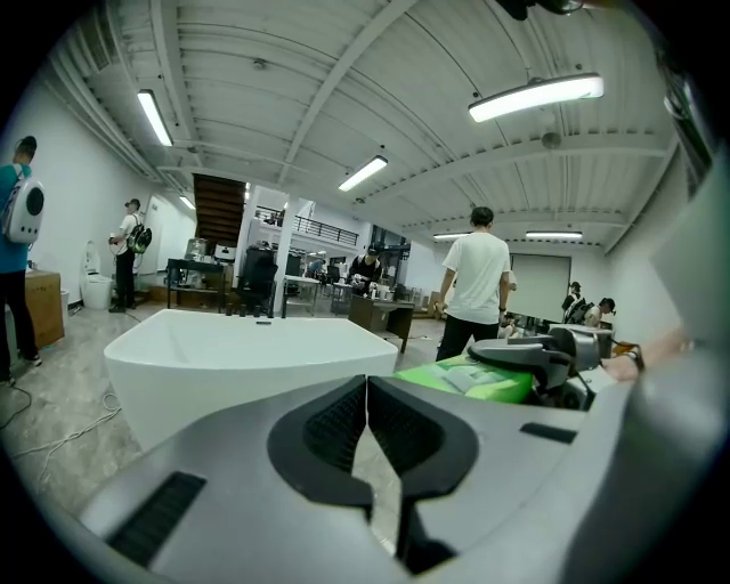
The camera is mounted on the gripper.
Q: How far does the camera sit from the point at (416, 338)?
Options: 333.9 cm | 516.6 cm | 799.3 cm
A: 333.9 cm
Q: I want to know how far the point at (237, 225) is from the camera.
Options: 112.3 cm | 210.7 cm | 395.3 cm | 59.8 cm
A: 395.3 cm
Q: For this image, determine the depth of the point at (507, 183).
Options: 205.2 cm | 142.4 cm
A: 205.2 cm
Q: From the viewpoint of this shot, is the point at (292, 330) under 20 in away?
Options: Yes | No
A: No
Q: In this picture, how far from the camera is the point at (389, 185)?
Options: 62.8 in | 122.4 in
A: 122.4 in
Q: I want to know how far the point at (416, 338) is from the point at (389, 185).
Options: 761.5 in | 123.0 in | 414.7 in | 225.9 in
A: 123.0 in
